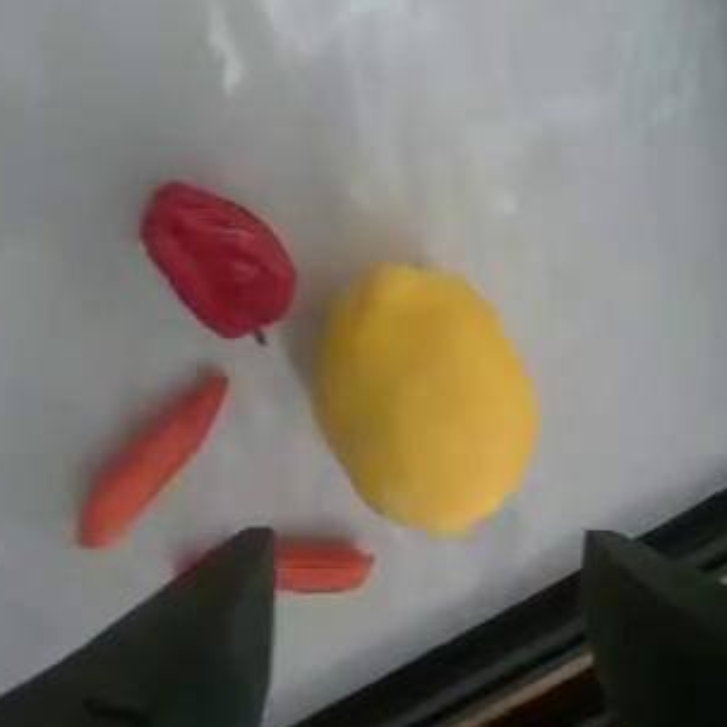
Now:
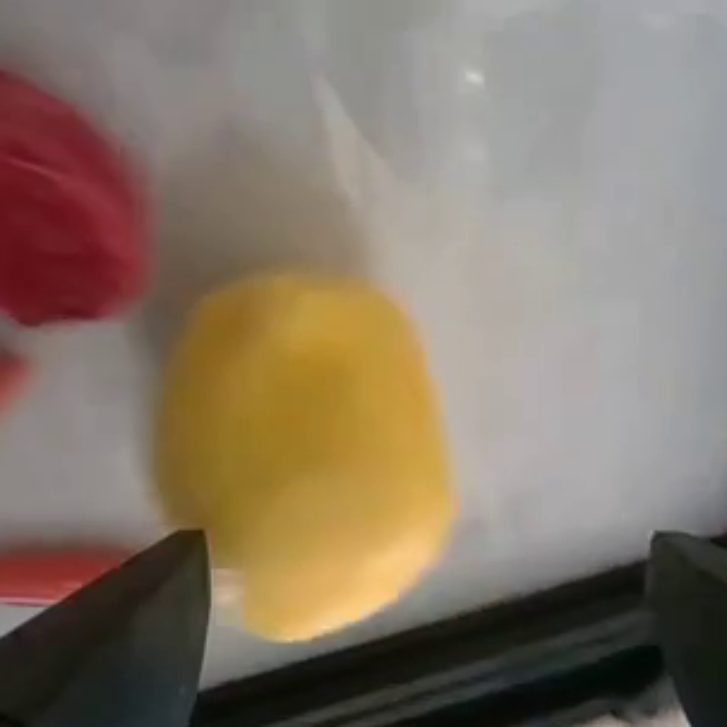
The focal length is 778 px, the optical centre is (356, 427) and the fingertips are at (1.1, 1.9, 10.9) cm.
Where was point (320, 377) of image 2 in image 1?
[422, 318]
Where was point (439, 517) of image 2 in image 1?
[525, 430]
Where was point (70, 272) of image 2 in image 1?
[255, 291]
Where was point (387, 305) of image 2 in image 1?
[454, 278]
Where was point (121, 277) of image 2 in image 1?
[286, 287]
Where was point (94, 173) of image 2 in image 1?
[261, 228]
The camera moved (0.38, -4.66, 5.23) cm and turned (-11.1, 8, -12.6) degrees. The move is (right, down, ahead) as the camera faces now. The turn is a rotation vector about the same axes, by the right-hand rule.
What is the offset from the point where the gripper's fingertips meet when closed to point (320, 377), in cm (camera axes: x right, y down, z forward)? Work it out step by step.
Same point in image 1: (422, 318)
Lens distortion: small
With the camera's turn undone = (422, 318) rotated by (11.1, -8, 12.6) degrees = (354, 166)
Shift in y = 166 - 377 = -211 px
Pixels from centre = 166 - 427 = -261 px
Depth = (focal length · move down - pixels from centre · move ahead) / shift = (778 · (-4.66) - (-261) · 5.23) / (-211) = (-3625.48 - (-1365.03)) / (-211) = -2260.45 / (-211) = 10.7 cm
Right of the camera = (x - centre x) · depth / focal length = (320 - 356) · 10.7 / 778 = -0.5 cm
Down from the camera = (y - centre y) · depth / focal length = (377 - 427) · 10.7 / 778 = -0.7 cm
From the fingertips = (right, down, depth) - fingertips = (-0.5, -0.7, 10.7) - (1.1, 1.9, 10.9) = (-1.6, -2.6, -0.2) cm
Between the fingers? no
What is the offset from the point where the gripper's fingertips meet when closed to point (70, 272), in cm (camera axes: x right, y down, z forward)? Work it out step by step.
Same point in image 1: (255, 291)
Lens distortion: small
With the camera's turn undone = (255, 291) rotated by (11.1, -8, 12.6) degrees = (186, 90)
Shift in y = 90 - 272 = -182 px
Pixels from centre = 90 - 427 = -337 px
Depth = (focal length · move down - pixels from centre · move ahead) / shift = (778 · (-4.66) - (-337) · 5.23) / (-182) = (-3625.48 - (-1762.51)) / (-182) = -1862.97 / (-182) = 10.2 cm
Right of the camera = (x - centre x) · depth / focal length = (70 - 356) · 10.2 / 778 = -3.7 cm
Down from the camera = (y - centre y) · depth / focal length = (272 - 427) · 10.2 / 778 = -2.0 cm
From the fingertips = (right, down, depth) - fingertips = (-3.7, -2.0, 10.2) - (1.1, 1.9, 10.9) = (-4.8, -3.9, -0.7) cm
Between the fingers? no
